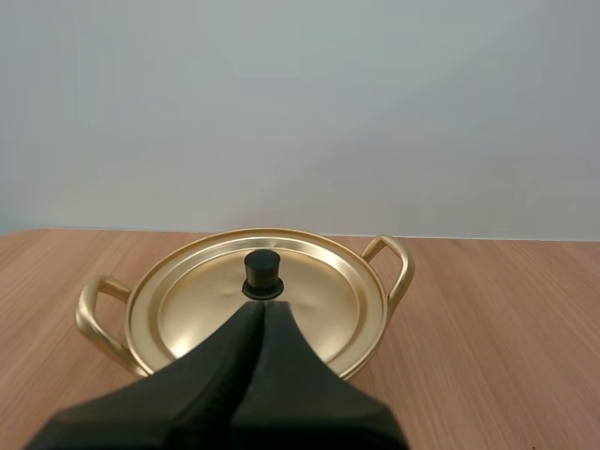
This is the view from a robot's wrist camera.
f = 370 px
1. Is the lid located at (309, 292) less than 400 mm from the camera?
yes
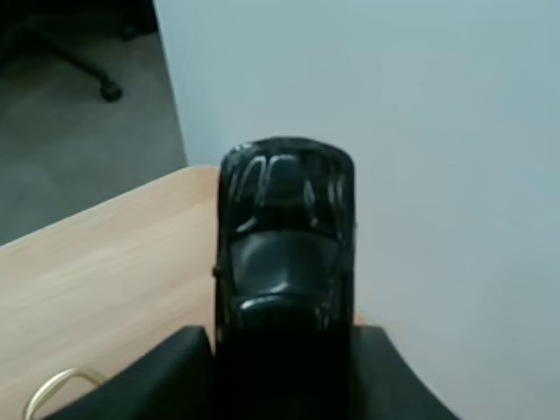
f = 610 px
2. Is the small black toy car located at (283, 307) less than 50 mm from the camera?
no
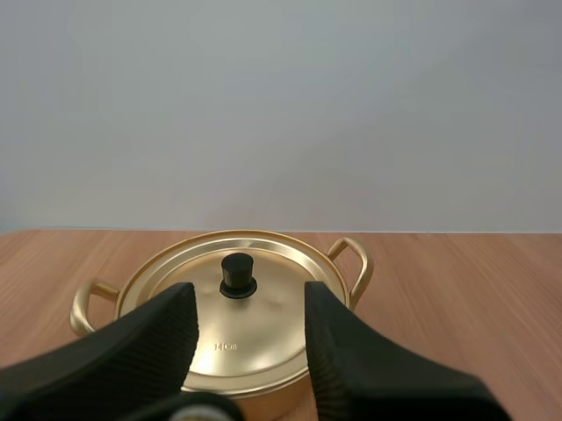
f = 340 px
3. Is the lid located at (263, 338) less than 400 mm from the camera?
yes
